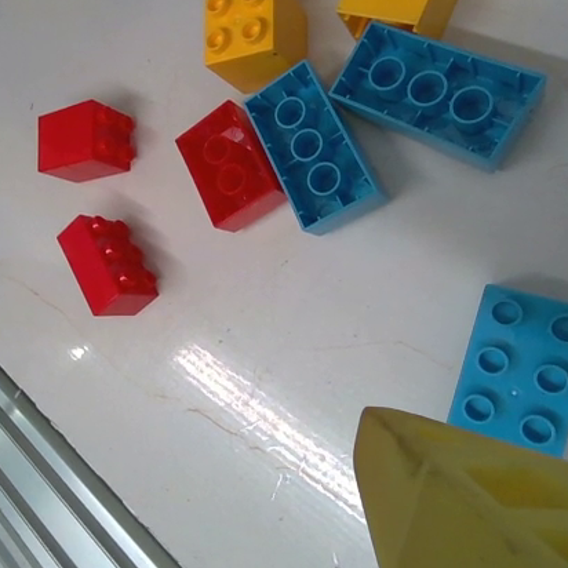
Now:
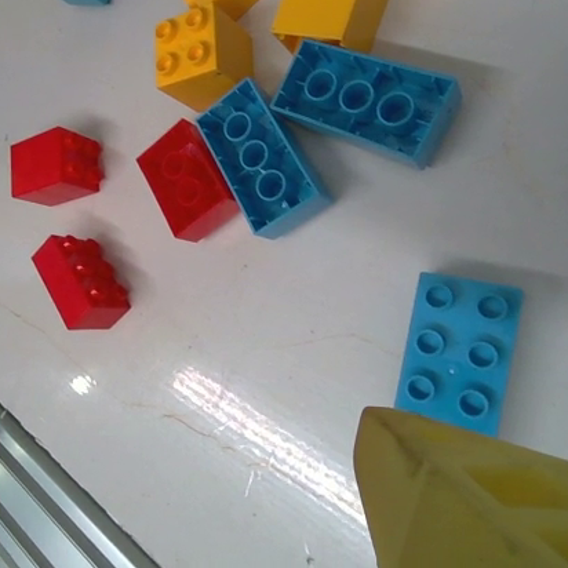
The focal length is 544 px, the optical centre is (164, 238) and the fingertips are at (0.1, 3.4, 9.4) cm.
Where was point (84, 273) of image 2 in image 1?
[113, 257]
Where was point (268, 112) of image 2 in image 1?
[325, 99]
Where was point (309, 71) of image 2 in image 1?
[373, 56]
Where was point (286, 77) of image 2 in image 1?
[348, 63]
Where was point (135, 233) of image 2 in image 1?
[168, 217]
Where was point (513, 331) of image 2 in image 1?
out of view
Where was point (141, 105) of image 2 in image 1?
[180, 81]
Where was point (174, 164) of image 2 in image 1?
[217, 149]
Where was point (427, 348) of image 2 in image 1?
[489, 367]
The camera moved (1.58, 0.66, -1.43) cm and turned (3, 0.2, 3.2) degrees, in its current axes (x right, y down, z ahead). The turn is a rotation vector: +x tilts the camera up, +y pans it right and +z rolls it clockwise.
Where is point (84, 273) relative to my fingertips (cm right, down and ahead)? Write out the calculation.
Match in image 1: (113, 257)
Lens distortion: small
With the camera's turn undone = (113, 257) rotated by (-3, -0.2, -3.2) degrees = (113, 288)
Disparity in x = 113 - 84 = 29 px
Pixels from centre = 113 - 164 = -51 px
Depth = (focal length * move right - pixels from centre * move ahead) / disparity = (544 * 1.58 - (-51) * (-1.43)) / 29 = (859.52 - 72.93) / 29 = 786.59 / 29 = 27.1 cm
Right of the camera = (x - centre x) * depth / focal length = (84 - 164) * 27.1 / 544 = -4.0 cm
Down from the camera = (y - centre y) * depth / focal length = (273 - 238) * 27.1 / 544 = 1.7 cm
From the fingertips = (right, down, depth) - fingertips = (-4.0, 1.7, 27.1) - (0.1, 3.4, 9.4) = (-4.1, -1.7, 17.7) cm
Between the fingers? no
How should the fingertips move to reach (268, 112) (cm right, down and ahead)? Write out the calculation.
Match in image 1: (325, 99)
Lens distortion: small
With the camera's turn undone = (325, 99) rotated by (-3, -0.2, -3.2) degrees = (314, 121)
Disparity in x = 314 - 268 = 46 px
Pixels from centre = 314 - 164 = 150 px
Depth = (focal length * move right - pixels from centre * move ahead) / disparity = (544 * 1.58 - 150 * (-1.43)) / 46 = (859.52 - (-214.5)) / 46 = 1074.02 / 46 = 23.3 cm
Right of the camera = (x - centre x) * depth / focal length = (268 - 164) * 23.3 / 544 = 4.5 cm
Down from the camera = (y - centre y) * depth / focal length = (112 - 238) * 23.3 / 544 = -5.4 cm
From the fingertips = (right, down, depth) - fingertips = (4.5, -5.4, 23.3) - (0.1, 3.4, 9.4) = (4.4, -8.8, 13.9) cm
Between the fingers? no
